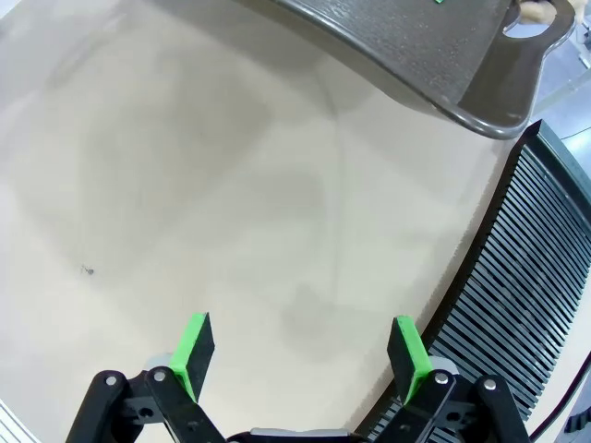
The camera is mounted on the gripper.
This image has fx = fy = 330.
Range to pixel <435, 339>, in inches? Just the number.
9.9

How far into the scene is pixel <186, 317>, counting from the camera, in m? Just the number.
0.247

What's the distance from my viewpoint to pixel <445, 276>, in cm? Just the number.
28.4

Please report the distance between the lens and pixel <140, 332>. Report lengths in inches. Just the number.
9.4

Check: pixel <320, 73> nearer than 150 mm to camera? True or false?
false

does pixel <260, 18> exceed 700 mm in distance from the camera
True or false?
false

